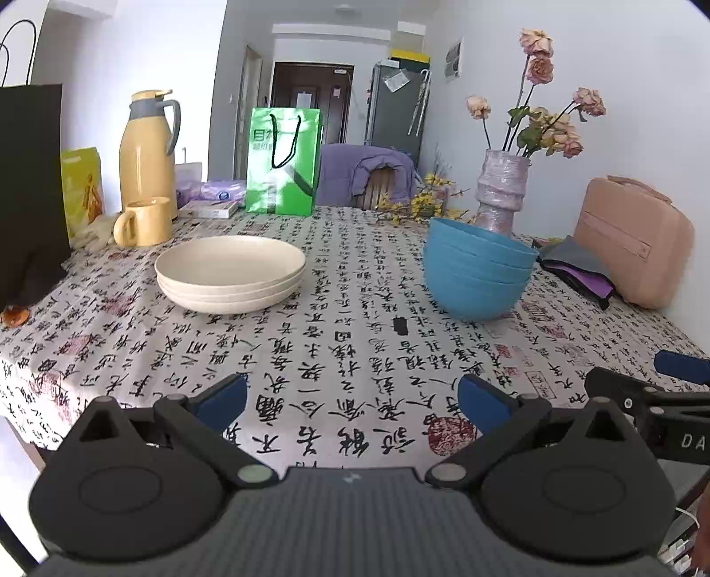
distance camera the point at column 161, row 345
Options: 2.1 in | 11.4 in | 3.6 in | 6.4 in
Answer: 11.4 in
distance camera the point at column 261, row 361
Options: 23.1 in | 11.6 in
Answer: 11.6 in
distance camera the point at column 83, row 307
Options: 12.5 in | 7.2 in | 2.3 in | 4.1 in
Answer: 12.5 in
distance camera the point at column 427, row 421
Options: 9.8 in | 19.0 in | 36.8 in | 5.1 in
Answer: 9.8 in
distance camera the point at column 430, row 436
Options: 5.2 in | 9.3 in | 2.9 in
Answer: 9.3 in
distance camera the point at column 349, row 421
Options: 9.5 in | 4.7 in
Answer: 9.5 in
